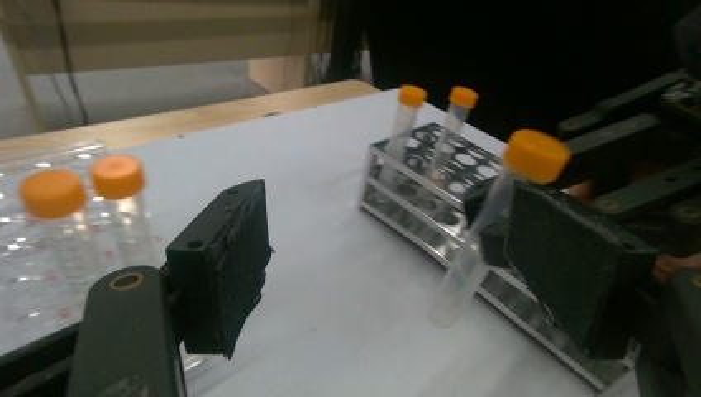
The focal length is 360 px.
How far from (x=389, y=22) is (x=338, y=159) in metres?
1.181

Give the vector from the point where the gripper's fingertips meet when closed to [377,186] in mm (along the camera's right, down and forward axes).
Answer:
(15, -19, 216)

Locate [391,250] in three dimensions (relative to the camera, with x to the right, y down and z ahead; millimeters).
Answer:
(37, 47, 324)

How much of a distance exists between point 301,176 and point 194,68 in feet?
7.530

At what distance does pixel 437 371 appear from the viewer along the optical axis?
0.241 metres

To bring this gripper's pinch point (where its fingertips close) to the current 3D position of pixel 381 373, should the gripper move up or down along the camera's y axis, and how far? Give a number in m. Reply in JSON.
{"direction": "down", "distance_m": 0.106}

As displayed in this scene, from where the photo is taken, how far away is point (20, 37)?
113.5 centimetres

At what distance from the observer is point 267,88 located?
7.047ft

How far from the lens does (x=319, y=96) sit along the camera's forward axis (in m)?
0.620

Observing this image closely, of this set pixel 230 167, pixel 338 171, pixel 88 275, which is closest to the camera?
pixel 88 275

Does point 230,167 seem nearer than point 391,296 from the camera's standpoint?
No

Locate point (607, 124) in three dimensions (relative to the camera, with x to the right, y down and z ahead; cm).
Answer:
(11.8, -3.4, 16.3)

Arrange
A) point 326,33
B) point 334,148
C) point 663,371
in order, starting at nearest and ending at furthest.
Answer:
point 663,371 < point 334,148 < point 326,33

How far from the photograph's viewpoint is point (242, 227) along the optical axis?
3.22 inches

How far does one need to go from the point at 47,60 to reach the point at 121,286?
1575 millimetres

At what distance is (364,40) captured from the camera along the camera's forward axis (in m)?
1.540

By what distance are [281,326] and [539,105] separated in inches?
41.61

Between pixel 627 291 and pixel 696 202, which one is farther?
pixel 696 202

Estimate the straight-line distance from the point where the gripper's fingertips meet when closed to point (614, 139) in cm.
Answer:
11.5

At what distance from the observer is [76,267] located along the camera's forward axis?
167 mm

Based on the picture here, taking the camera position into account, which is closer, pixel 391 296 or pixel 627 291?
pixel 627 291

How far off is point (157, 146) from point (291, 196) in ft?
0.529

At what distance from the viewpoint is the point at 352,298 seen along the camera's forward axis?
0.904ft

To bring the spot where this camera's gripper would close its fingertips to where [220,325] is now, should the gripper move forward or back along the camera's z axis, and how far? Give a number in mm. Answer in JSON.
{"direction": "back", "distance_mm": 41}

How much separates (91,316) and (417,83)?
1443 millimetres

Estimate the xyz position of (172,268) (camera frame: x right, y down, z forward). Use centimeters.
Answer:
(-3.5, 1.4, 7.0)

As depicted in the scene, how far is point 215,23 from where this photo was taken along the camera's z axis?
148.0 centimetres
